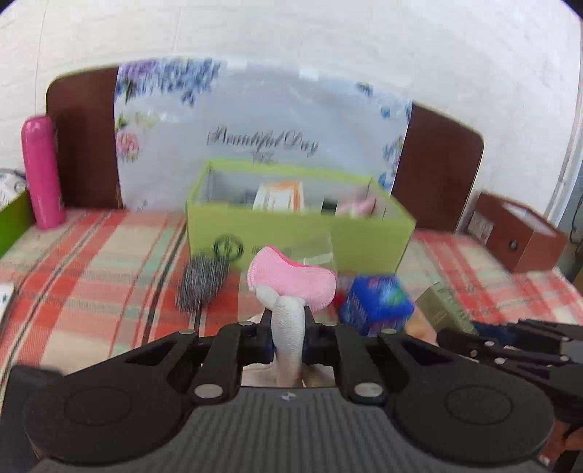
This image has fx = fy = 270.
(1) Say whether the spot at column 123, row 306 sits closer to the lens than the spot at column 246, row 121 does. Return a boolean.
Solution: True
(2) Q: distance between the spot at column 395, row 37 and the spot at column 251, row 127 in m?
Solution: Somewhere around 0.297 metres.
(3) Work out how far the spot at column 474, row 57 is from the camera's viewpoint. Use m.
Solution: I'd say 0.344 metres.
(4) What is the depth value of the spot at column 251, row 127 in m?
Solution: It's roughly 0.378 metres from the lens.
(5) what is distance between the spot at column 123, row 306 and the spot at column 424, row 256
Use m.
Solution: approx 0.453 metres
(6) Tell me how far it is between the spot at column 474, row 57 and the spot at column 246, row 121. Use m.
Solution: About 0.477 metres.
